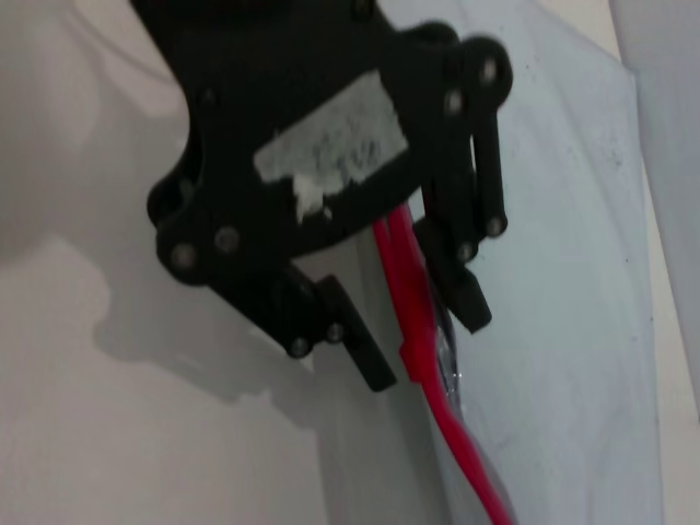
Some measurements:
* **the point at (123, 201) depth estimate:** 22.0 cm
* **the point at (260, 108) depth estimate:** 12.7 cm
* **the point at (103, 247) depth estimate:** 21.3 cm
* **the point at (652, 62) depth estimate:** 44.9 cm
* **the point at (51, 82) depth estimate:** 21.4 cm
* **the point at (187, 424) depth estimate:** 21.9 cm
